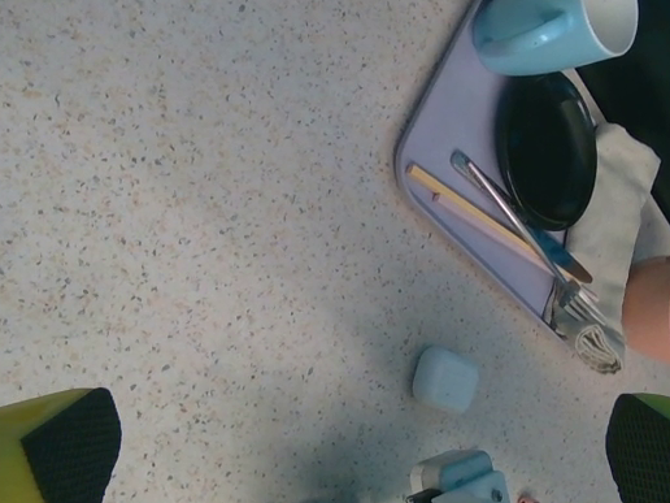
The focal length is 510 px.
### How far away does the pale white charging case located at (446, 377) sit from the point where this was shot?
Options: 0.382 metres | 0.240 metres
0.382 metres

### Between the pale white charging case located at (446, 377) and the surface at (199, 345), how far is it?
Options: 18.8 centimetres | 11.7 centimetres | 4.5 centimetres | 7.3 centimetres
18.8 centimetres

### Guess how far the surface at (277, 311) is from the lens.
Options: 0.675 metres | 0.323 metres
0.323 metres

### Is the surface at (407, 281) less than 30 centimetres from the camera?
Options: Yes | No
No

